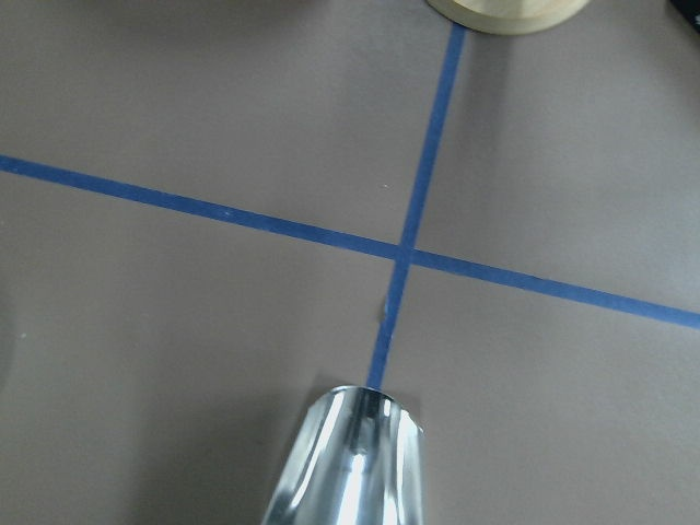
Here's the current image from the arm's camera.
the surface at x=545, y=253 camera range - 0.333 m
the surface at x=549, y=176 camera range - 0.335 m
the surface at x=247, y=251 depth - 0.327 m
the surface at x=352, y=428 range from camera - 0.310 m
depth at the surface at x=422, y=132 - 0.334 m
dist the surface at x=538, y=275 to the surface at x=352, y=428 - 0.155 m
